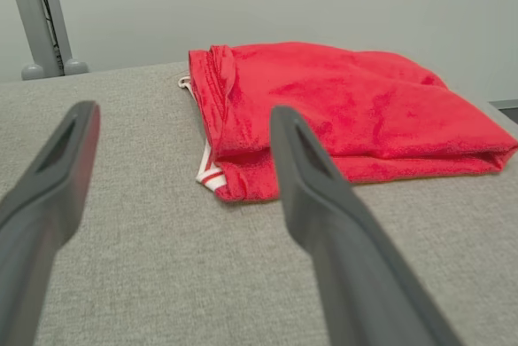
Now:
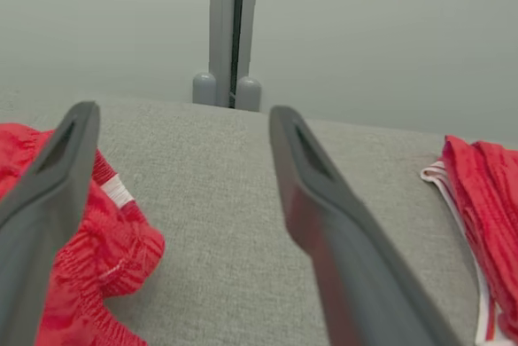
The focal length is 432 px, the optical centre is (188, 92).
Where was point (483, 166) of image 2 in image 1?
[211, 61]
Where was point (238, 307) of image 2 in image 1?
hidden
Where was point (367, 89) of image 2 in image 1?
[177, 45]
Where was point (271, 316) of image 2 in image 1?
hidden
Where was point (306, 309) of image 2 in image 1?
hidden
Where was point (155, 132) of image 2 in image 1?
out of view
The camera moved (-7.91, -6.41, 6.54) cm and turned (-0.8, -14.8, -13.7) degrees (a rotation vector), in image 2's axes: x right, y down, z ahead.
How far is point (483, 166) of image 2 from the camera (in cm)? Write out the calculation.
In image 1: (211, 61)
Lens distortion: too large to triangulate
Estimated depth ~ 28.3 cm
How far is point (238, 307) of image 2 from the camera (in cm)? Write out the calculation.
In image 1: hidden, so can't triangulate
Estimated depth ~ 22.5 cm
